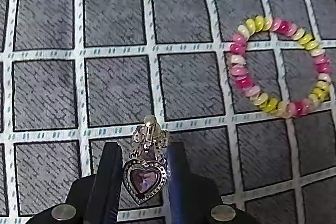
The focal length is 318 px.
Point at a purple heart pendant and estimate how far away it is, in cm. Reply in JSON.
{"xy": [144, 178], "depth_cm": 12.5}
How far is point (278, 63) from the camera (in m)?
0.183
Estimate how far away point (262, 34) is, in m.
0.187
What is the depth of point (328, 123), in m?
0.178
